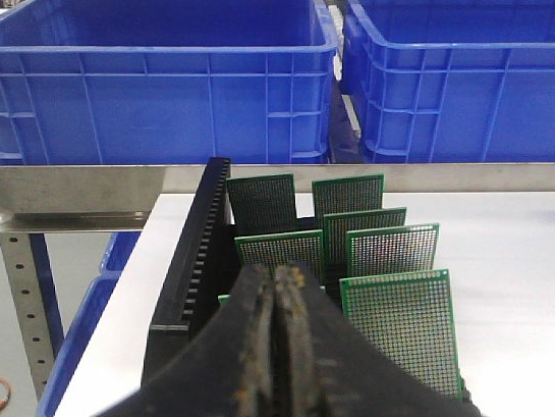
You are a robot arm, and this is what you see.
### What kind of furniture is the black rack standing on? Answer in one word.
Table

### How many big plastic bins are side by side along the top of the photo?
There are two big plastic bins along the top.

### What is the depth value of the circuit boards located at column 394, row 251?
Its depth is about 349 mm.

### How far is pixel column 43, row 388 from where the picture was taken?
Maybe 887 mm.

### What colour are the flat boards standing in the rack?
Mostly green

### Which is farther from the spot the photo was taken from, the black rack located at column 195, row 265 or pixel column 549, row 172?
Pixel column 549, row 172, by depth.

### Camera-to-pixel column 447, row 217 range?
It's 561 mm away.

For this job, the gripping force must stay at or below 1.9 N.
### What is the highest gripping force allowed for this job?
The highest gripping force allowed is 1.9 N.

